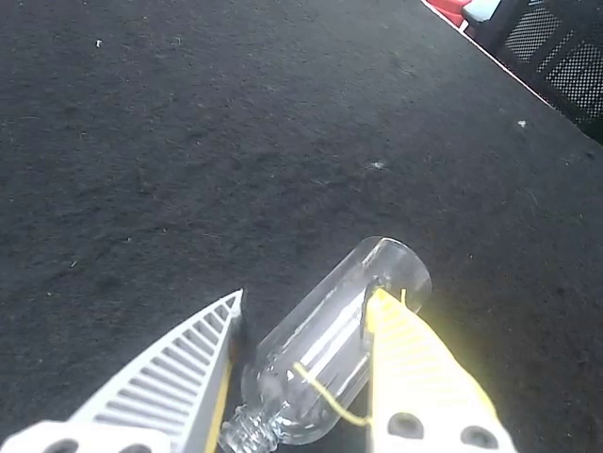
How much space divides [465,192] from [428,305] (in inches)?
3.59

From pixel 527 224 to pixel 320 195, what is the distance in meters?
0.141

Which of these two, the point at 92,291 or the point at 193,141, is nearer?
the point at 92,291

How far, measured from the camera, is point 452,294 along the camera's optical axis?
232 millimetres

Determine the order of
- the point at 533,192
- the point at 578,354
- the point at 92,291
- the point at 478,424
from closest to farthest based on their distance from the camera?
the point at 478,424, the point at 92,291, the point at 578,354, the point at 533,192

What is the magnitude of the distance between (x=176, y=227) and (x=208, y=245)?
0.058ft

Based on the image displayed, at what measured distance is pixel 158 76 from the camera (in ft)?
0.835

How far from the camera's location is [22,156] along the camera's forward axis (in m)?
0.203

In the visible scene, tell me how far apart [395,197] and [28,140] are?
0.198m

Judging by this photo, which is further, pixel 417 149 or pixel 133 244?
pixel 417 149

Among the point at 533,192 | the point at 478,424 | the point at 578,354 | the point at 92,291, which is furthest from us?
the point at 533,192

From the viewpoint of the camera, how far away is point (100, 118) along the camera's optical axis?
0.227m

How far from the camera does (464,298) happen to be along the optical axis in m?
0.233

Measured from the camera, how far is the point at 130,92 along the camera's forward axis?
242mm

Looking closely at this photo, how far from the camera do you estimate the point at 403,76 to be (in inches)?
12.80

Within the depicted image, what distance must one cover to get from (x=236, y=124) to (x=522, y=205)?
0.194m

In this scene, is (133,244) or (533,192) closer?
(133,244)

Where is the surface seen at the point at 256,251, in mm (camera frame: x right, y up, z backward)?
(-17, -15, -211)

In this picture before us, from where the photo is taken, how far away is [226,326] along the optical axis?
0.112 m

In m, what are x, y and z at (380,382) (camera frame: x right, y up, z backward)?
(0.019, -0.034, -0.091)

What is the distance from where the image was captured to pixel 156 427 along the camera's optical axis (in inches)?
3.04

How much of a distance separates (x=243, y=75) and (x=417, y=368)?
0.228 meters

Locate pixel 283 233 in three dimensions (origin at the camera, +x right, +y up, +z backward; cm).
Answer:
(-0.4, -0.7, -22.1)
